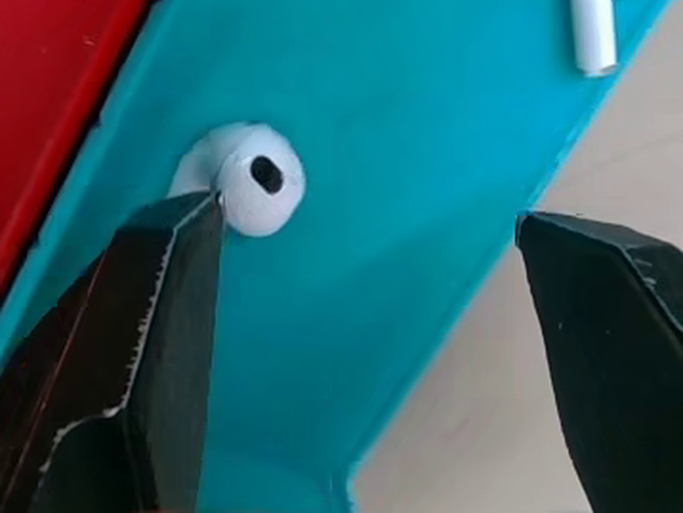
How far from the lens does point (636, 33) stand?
122 millimetres

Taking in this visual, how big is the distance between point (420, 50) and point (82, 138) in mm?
55

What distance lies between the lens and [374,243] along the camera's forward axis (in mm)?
126

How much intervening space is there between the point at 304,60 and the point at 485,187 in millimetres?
38

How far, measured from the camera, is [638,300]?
0.248ft

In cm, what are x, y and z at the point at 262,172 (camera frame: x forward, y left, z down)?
(10.9, 1.1, -1.2)

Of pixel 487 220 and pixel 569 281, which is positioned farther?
pixel 487 220

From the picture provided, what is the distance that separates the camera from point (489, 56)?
0.118 metres

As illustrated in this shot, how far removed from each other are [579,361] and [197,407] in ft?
0.148

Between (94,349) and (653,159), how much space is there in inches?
4.12

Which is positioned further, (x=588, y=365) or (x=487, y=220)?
(x=487, y=220)

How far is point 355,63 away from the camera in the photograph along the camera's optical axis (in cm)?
11.3

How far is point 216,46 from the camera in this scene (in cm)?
10.6

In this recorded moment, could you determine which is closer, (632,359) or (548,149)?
(632,359)

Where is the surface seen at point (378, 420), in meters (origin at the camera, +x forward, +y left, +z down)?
(0.141, -0.007, 0.030)

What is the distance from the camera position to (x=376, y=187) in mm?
122

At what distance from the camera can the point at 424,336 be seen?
13.6 cm

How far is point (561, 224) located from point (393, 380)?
51 mm

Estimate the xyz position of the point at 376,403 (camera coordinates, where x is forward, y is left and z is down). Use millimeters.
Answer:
(140, -6, 26)

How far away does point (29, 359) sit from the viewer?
0.225ft

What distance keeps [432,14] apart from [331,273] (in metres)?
0.045
